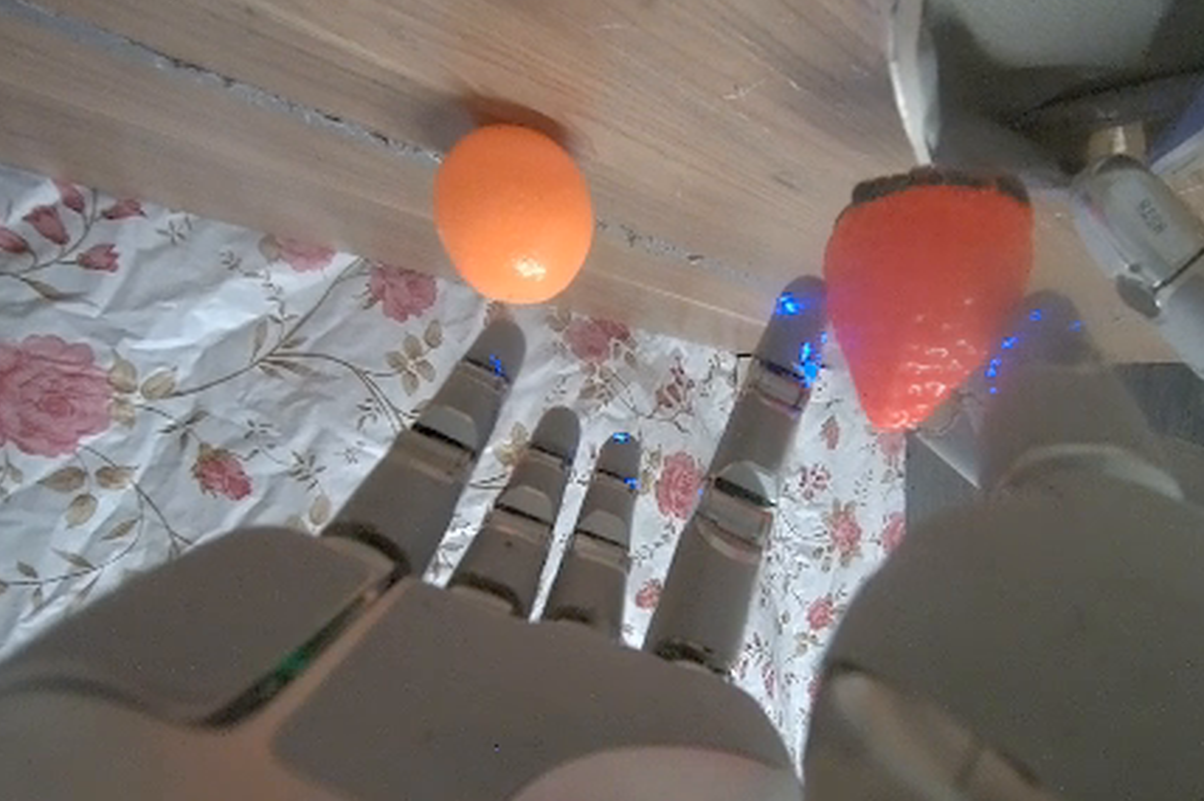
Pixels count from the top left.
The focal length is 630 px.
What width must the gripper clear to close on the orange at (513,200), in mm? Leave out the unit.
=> 68
